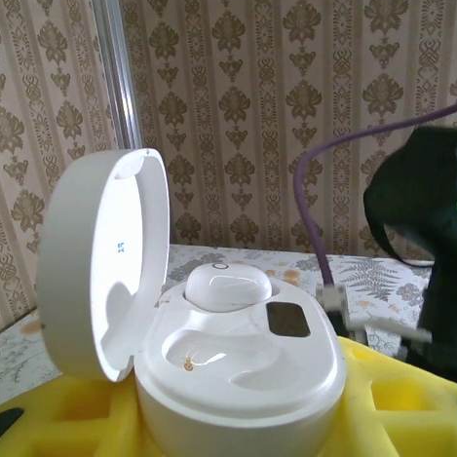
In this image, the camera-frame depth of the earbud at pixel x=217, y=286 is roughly 9 centimeters.
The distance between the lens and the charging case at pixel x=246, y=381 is 6 centimeters.
